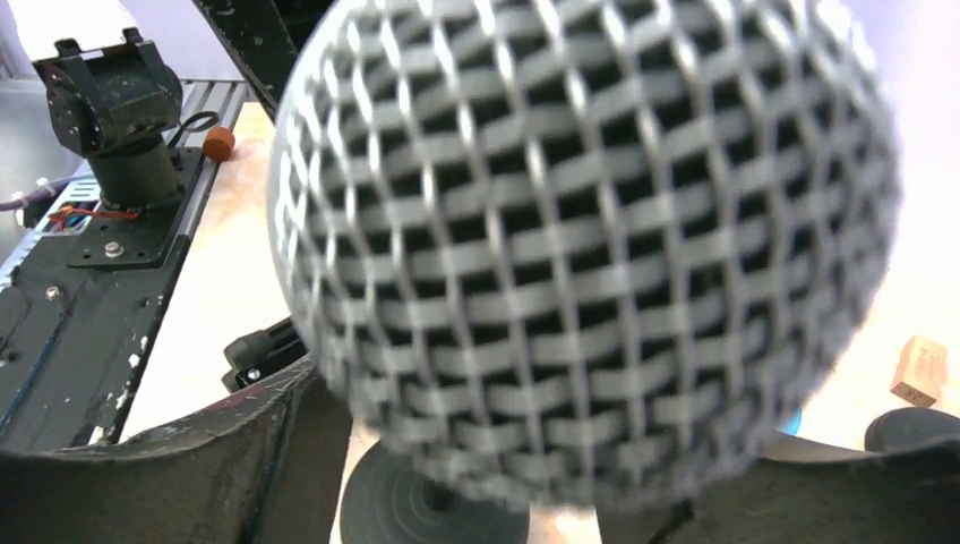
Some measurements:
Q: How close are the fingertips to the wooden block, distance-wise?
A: 0.447 m
